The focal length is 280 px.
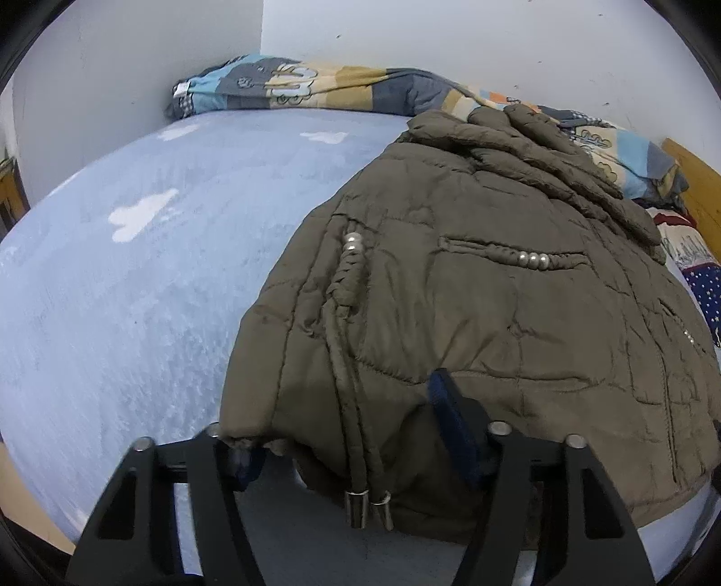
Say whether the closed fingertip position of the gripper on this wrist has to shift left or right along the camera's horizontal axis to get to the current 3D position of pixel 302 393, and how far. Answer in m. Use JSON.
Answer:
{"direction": "left", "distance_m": 0.019}

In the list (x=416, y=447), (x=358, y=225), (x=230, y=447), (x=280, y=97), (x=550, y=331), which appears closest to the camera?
(x=230, y=447)

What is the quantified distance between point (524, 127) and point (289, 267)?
1.436 feet

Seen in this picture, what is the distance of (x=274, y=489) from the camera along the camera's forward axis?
8.4 centimetres

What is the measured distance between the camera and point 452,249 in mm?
151

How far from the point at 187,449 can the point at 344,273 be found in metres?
0.097

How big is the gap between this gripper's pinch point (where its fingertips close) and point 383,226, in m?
0.085

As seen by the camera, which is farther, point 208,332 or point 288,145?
point 288,145

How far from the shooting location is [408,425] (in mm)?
97

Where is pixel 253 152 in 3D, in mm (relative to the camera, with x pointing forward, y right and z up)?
(310, -140, 198)

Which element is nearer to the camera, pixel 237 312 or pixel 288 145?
pixel 237 312

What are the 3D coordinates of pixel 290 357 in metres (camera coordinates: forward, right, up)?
(0.095, -0.024, -0.020)

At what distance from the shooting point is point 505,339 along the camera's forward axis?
4.57 inches

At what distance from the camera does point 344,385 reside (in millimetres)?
95

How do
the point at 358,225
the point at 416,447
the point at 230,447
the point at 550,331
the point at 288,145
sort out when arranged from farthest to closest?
the point at 288,145, the point at 358,225, the point at 550,331, the point at 416,447, the point at 230,447

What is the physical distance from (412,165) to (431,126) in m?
0.126

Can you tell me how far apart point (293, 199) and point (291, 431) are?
0.195 metres

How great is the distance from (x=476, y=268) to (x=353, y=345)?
84mm

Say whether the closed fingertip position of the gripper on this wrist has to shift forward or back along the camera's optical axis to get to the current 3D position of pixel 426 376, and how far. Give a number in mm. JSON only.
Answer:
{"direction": "back", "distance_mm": 23}

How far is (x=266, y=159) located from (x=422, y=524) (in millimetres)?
360

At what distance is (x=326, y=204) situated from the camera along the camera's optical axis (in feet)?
0.546

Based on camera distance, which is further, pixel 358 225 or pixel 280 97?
pixel 280 97

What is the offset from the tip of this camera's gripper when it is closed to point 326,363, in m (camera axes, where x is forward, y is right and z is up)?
(-0.031, -0.012, 0.012)

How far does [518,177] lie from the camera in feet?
0.800

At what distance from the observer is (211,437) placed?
0.069 meters

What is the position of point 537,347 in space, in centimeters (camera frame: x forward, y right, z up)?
(11.4, 8.7, -2.2)

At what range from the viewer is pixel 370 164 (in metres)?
0.217
